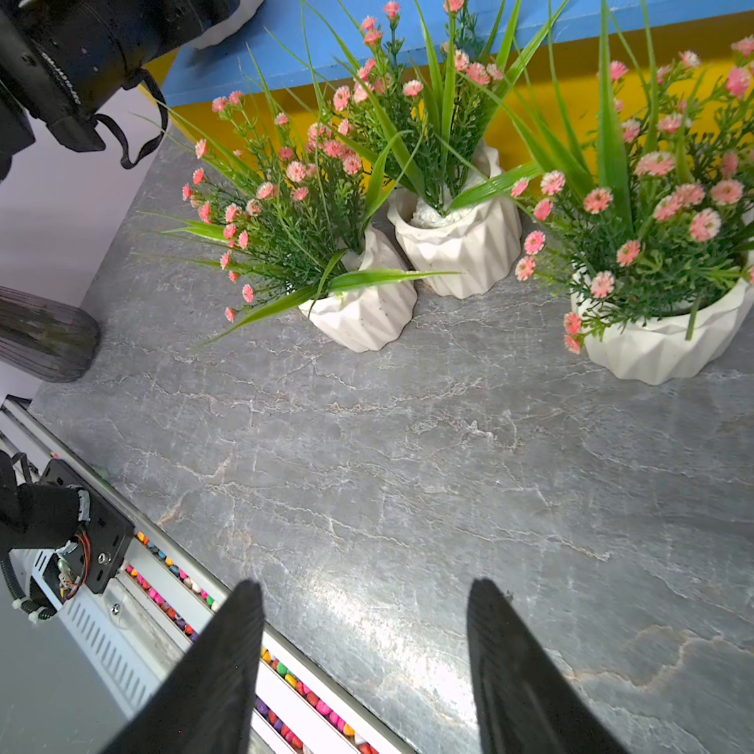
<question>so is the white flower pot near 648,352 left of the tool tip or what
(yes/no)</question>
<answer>No.</answer>
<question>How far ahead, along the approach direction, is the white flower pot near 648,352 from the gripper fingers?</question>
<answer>About 14.8 cm.</answer>
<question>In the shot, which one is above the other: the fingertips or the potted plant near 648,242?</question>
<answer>The potted plant near 648,242.</answer>
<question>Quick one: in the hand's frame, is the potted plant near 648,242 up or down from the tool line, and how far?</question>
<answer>5.2 cm up.</answer>
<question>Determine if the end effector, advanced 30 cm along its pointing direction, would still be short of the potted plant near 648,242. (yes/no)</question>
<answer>No.</answer>
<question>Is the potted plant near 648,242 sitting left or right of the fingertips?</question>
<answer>Right.</answer>
